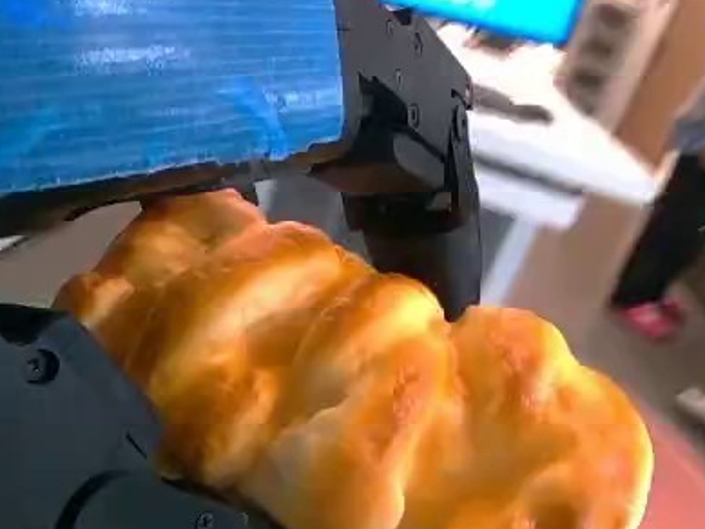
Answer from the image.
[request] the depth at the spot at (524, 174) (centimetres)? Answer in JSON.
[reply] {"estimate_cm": 113.8}
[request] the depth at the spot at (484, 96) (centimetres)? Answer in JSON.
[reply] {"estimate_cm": 118.4}
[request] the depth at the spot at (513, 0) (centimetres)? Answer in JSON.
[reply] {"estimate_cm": 116.7}
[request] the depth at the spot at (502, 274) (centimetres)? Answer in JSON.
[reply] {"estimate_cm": 129.3}
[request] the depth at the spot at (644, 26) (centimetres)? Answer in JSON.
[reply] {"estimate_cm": 323.0}
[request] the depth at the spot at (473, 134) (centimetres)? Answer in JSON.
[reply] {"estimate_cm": 109.0}
